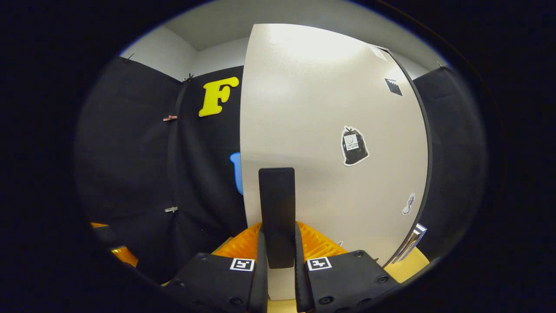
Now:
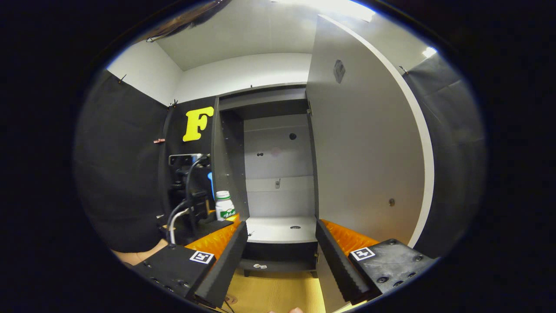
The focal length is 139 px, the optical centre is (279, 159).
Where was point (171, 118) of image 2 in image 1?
[185, 94]
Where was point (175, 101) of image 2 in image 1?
[190, 76]
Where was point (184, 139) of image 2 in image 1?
[200, 114]
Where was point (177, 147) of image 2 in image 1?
[191, 124]
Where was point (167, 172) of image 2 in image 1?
[178, 155]
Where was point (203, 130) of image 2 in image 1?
[225, 102]
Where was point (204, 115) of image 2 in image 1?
[226, 86]
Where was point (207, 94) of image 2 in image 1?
[229, 66]
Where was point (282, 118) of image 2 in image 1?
hidden
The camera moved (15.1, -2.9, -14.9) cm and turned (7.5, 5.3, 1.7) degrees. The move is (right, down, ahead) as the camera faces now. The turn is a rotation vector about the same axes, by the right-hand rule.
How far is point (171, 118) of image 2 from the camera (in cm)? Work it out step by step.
Match in image 1: (185, 94)
Lens distortion: too large to triangulate
Depth by eye ≈ 85.6 cm
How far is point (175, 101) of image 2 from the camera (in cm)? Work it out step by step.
Match in image 1: (190, 76)
Lens distortion: too large to triangulate
Depth by eye ≈ 90.7 cm
